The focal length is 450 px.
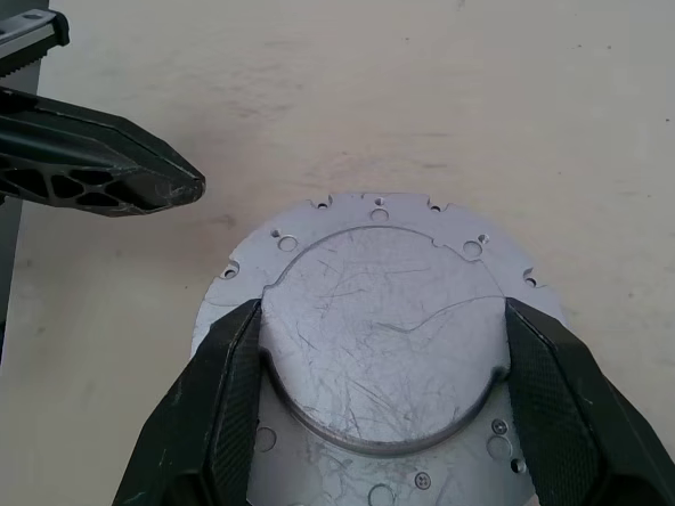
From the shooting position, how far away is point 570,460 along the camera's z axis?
0.07 meters

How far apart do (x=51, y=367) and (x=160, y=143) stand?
86 millimetres

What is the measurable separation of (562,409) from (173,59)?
275mm

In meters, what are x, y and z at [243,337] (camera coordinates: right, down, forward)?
(-0.018, 0.016, 0.087)

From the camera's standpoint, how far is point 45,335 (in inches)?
6.21

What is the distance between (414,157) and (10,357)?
0.571 ft

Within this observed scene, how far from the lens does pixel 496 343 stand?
3.77 inches

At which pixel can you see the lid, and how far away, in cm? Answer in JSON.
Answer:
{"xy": [383, 350], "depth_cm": 9.4}

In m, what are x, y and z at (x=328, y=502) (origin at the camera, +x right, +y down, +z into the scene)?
(-0.002, 0.045, 0.082)

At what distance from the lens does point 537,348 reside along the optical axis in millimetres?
84

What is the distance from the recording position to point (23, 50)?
0.484 feet

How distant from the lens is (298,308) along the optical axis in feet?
0.33

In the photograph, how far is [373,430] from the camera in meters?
0.09

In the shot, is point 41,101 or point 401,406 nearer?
point 401,406

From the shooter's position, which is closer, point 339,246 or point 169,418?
point 169,418

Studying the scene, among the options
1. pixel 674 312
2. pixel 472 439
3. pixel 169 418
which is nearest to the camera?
pixel 169 418

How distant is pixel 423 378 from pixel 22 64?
164 millimetres

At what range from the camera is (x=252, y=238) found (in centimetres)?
11.7
